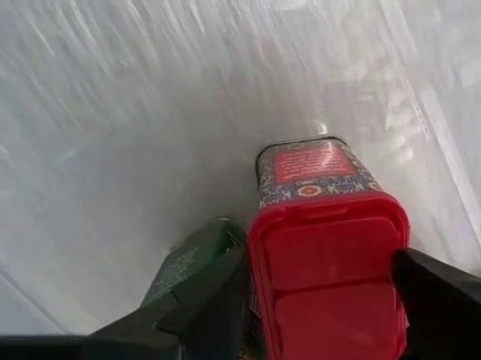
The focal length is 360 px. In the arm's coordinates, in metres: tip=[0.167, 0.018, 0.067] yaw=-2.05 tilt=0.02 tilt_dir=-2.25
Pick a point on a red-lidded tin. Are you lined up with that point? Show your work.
Red-lidded tin: pixel (326, 275)
Spot straight below the gripper: (327, 261)
Offset right in the picture ≈ -0.002 m
Offset up in the picture ≈ -0.001 m
Picture right, in the arm's axes = (cos(yaw), sin(yaw)) = (cos(-2.05), sin(-2.05)) = (-0.461, -0.887)
Picture up, in the arm's axes = (-sin(yaw), cos(yaw)) = (0.887, -0.461)
Move = offset right × picture right + offset up × picture up = -0.002 × (-0.461, -0.887) + (-0.001) × (0.887, -0.461) = (0.000, 0.002) m
Target = tip + move = (0.167, 0.018) + (0.000, 0.002) = (0.167, 0.020) m
Distance to move = √(0.000² + 0.002²) = 0.002 m
Lined up (within 0.02 m)? 0.002 < 0.02, so yes
